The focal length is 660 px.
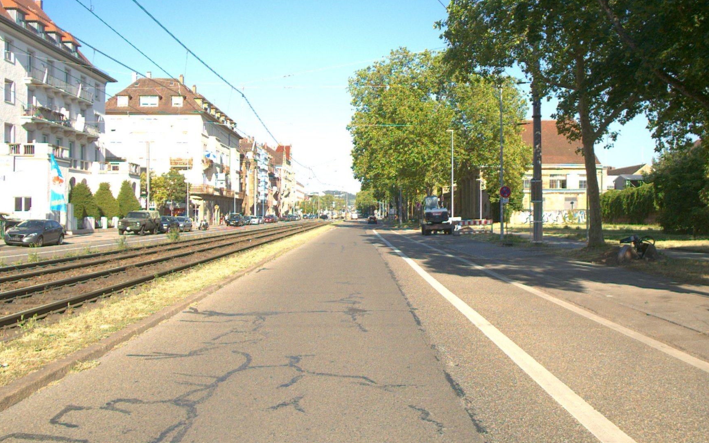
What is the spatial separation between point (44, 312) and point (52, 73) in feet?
193

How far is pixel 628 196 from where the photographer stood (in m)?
74.6

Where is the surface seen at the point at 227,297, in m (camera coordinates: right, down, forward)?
(-2.31, 1.32, 12.06)

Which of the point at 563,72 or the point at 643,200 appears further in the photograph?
the point at 643,200

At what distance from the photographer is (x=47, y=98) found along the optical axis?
199ft

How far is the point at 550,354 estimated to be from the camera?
7.38m

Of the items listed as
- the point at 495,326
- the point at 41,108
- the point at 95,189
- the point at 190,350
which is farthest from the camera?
the point at 95,189

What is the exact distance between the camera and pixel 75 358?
21.3 ft

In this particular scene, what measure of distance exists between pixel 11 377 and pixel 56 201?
1833 inches

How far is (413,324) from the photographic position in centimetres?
931

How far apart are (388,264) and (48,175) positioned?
40740 millimetres

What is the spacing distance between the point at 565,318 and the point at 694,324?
1.82 metres

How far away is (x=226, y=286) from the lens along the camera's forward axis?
13675mm

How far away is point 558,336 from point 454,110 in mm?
60756

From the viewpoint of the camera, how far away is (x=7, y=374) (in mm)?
5927

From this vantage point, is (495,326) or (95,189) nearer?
(495,326)

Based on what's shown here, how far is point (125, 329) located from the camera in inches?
324

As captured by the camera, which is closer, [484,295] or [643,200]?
[484,295]

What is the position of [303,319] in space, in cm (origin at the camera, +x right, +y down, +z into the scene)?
(-75, 137, 972)

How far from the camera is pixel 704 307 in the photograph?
10951 mm

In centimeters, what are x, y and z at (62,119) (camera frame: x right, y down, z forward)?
(-2785, -931, 6347)

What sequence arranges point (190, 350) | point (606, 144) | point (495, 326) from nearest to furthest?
point (190, 350), point (495, 326), point (606, 144)

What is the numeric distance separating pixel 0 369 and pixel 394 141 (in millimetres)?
55534
